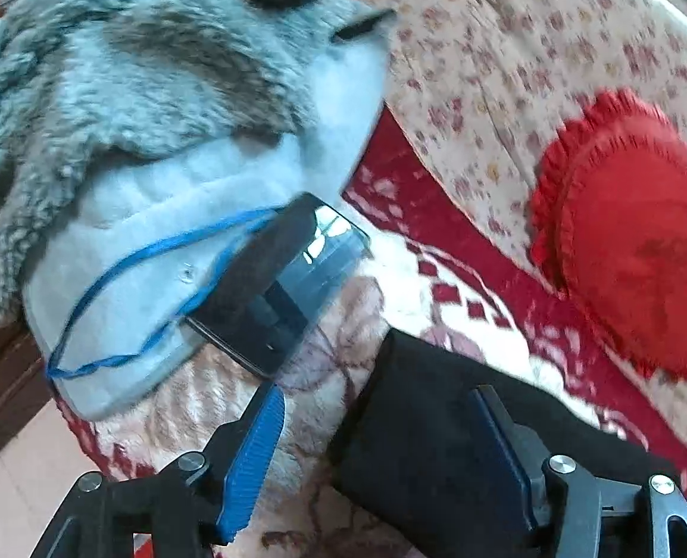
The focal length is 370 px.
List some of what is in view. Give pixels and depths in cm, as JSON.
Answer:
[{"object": "pale fleece coat", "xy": [112, 112], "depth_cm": 16.5}, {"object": "red heart cushion", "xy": [648, 249], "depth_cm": 33.6}, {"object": "phone", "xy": [284, 284], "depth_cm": 26.2}]

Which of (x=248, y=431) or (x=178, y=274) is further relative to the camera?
(x=178, y=274)

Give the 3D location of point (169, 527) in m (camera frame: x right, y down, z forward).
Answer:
(-0.035, 0.047, 0.054)

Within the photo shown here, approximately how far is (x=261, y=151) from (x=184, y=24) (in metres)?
0.125

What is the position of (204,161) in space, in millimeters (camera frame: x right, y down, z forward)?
(-96, -81, 232)

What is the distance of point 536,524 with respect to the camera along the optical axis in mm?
54

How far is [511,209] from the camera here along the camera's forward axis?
506 mm

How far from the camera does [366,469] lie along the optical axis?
0.182 meters

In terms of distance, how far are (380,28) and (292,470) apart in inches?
19.84

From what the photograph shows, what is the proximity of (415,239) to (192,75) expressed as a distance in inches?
10.10

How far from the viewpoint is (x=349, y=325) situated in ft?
0.861

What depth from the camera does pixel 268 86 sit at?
0.233 m

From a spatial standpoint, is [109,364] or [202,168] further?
[202,168]

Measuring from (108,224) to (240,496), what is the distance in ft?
0.599

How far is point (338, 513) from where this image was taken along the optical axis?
18.8cm

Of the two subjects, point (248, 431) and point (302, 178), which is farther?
point (302, 178)

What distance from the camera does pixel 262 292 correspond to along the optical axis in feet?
0.826

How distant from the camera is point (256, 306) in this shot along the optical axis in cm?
24.3
